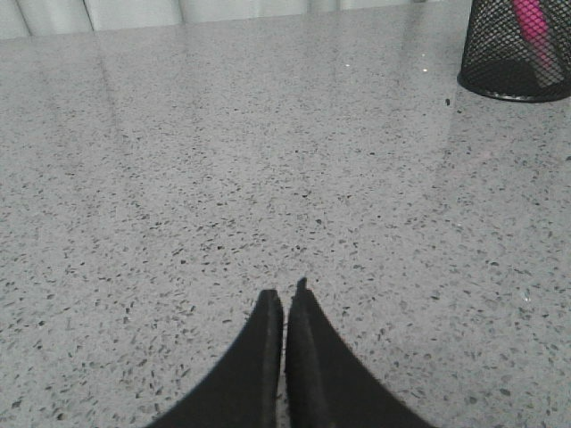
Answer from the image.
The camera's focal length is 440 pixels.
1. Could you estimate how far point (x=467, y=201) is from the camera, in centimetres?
21.7
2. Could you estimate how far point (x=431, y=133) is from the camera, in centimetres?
27.5
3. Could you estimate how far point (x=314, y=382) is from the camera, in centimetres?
7.3
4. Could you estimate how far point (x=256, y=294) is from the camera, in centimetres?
17.9
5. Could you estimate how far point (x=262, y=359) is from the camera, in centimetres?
7.9
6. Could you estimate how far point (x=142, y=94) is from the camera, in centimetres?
36.7
